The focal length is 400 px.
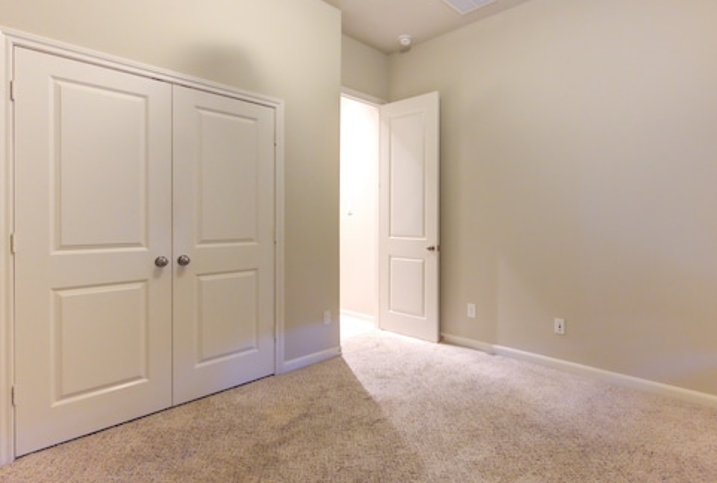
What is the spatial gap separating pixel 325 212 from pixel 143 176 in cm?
140

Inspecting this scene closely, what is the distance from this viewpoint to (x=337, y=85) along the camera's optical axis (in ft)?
10.9

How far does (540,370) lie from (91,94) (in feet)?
11.6

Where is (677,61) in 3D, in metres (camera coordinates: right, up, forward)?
(2.11, 1.19, 2.56)

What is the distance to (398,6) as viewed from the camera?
3.25 m

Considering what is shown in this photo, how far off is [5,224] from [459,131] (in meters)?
3.35

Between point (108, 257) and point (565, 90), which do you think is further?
point (565, 90)

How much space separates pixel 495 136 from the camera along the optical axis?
3.47 m

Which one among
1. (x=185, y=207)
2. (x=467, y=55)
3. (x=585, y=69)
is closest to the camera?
(x=185, y=207)

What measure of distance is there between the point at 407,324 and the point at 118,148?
294 cm

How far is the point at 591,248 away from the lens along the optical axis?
300 centimetres

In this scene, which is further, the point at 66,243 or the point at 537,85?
the point at 537,85

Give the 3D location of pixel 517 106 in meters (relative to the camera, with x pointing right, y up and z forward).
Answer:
(1.36, 1.16, 3.33)

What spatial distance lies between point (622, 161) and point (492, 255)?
1221 millimetres

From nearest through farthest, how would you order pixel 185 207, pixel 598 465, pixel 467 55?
pixel 598 465
pixel 185 207
pixel 467 55

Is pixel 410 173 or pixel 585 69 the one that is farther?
pixel 410 173

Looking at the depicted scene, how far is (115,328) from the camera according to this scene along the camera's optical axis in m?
2.27

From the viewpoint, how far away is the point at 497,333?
3.56m

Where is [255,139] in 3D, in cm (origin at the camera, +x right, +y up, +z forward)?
(-74, 74, 283)

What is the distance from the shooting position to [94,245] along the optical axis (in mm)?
2163

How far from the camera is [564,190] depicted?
10.2ft

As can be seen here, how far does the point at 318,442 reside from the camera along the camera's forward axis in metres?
2.15

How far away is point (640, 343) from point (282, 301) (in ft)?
8.44
